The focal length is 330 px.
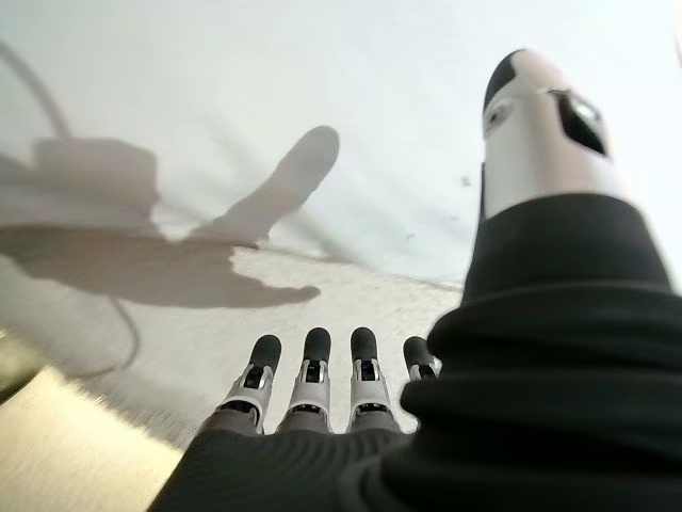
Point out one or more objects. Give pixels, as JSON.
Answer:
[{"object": "duvet", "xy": [320, 106]}]

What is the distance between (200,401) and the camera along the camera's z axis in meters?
0.233
